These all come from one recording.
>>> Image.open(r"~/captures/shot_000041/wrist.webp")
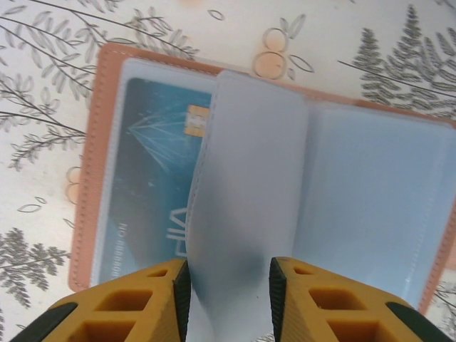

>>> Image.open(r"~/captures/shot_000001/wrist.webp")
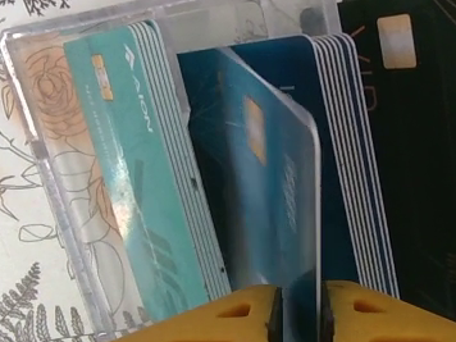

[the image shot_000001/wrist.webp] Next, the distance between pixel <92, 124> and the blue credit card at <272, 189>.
0.069m.
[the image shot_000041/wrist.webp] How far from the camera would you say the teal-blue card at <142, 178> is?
0.109m.
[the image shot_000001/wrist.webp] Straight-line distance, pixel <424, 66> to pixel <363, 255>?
0.040m.
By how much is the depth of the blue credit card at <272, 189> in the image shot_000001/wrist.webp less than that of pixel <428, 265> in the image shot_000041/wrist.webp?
0.033m.
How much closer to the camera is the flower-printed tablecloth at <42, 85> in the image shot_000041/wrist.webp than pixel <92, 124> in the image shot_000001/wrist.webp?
0.033m.
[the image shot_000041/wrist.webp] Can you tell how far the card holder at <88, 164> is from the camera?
0.115m.
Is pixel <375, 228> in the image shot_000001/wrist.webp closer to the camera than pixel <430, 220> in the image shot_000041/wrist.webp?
Yes.
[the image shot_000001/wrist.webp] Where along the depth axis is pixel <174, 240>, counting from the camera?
0.120m.
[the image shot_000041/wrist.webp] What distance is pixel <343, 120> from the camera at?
0.111m.
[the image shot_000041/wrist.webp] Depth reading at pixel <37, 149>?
0.115m.
